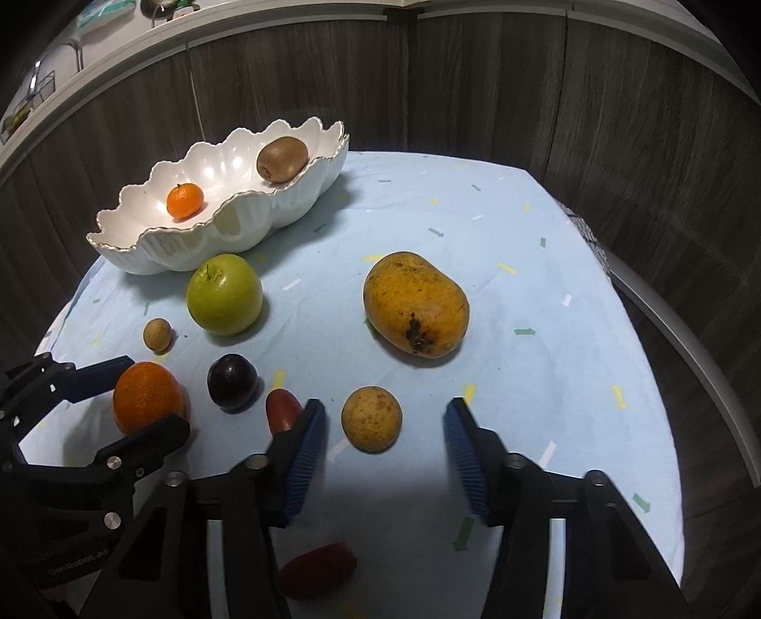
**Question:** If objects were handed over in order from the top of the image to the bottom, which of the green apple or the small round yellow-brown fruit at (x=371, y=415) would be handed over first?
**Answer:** the green apple

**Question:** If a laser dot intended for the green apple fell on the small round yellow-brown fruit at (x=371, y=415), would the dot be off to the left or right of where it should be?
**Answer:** right

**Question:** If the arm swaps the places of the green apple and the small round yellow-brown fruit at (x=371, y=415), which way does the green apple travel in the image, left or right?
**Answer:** right

